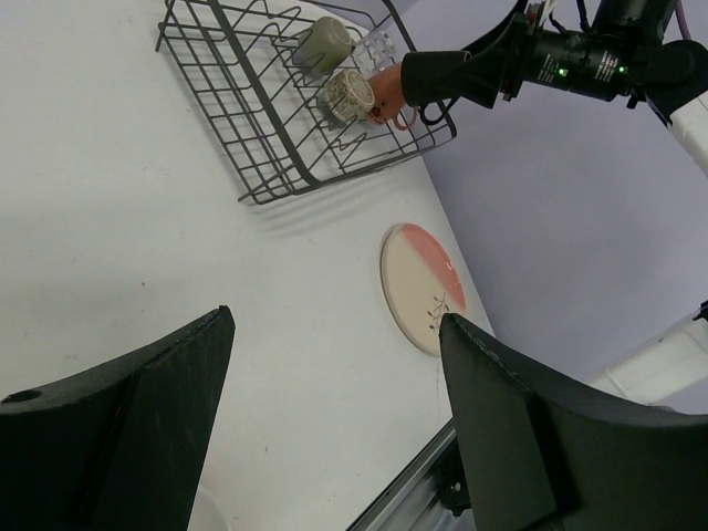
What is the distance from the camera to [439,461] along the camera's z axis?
55.8cm

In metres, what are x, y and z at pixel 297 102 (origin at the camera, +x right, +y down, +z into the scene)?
(-0.076, -0.227, 0.590)

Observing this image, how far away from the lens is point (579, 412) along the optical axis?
6.7 centimetres

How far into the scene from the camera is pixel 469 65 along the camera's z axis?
19.85 inches

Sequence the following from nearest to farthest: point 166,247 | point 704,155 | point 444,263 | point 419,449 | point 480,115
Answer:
1. point 166,247
2. point 704,155
3. point 419,449
4. point 444,263
5. point 480,115

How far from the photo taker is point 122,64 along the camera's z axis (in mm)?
407

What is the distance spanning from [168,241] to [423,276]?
400 millimetres

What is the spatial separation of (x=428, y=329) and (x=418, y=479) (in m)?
0.205

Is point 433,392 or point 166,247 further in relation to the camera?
point 433,392

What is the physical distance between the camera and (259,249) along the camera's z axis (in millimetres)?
457

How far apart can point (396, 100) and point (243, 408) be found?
0.485 meters

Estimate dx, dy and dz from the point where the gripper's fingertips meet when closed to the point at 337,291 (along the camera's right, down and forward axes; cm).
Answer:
(-1.2, 1.0, 37.7)

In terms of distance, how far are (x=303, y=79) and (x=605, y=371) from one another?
0.546 meters

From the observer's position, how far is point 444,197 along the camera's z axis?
0.871 meters

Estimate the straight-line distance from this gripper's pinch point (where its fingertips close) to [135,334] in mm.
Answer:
250

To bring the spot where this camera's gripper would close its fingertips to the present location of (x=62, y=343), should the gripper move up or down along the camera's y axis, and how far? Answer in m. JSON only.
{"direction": "down", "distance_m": 0.034}

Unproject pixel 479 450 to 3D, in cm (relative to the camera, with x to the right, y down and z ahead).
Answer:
(3.1, 4.5, 10.6)

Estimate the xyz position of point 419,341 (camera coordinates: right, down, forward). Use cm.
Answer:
(9.4, 10.2, 60.8)

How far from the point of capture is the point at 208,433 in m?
0.129

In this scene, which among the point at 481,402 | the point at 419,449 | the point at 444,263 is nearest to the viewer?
the point at 481,402

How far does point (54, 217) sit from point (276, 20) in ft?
1.470

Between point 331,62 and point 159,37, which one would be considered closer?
point 159,37

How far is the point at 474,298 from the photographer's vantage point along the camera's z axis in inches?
31.56

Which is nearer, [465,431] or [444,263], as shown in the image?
[465,431]

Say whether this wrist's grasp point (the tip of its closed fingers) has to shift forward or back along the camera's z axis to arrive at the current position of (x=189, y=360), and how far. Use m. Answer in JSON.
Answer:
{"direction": "back", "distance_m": 0.038}

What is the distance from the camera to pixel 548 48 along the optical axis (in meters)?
0.468

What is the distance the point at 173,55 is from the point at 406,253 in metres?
0.397
